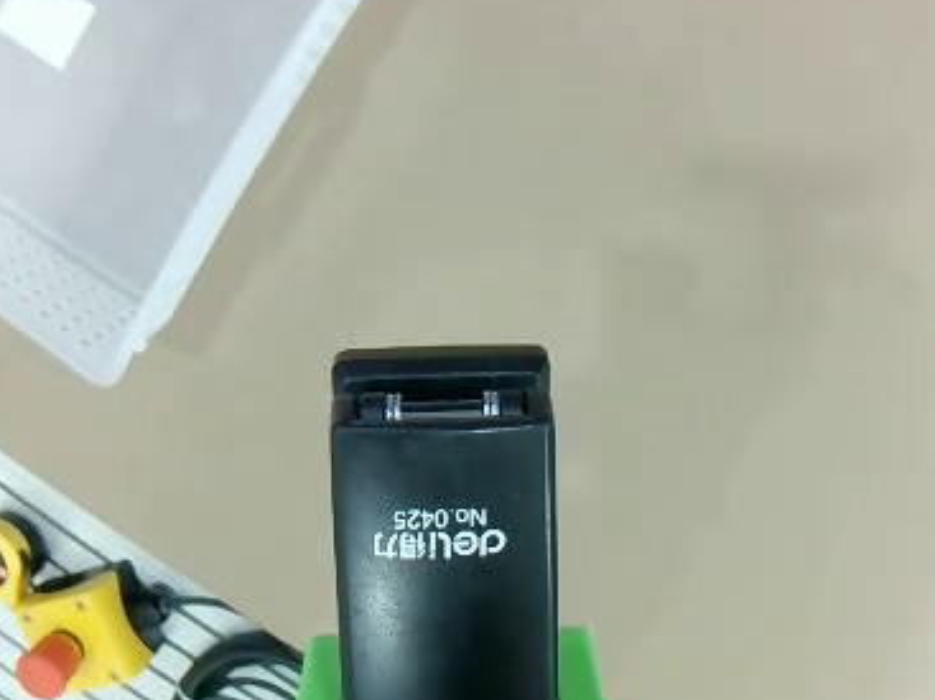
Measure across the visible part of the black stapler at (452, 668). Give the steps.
Real size ≈ 2.6 cm
Edge pixels: (343, 671), (559, 667)
Size in pixels = √((559 - 343)² + (671 - 667)²) = 216 px
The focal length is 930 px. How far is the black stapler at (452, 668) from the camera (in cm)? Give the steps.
Depth = focal length · real size / size in pixels = 930 · 2.6 / 216 = 11.2 cm
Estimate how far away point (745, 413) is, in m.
0.423
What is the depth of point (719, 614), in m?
0.456
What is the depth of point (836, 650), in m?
0.455
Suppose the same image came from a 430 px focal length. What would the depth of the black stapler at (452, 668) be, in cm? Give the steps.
Depth = focal length · real size / size in pixels = 430 · 2.6 / 216 = 5.2 cm
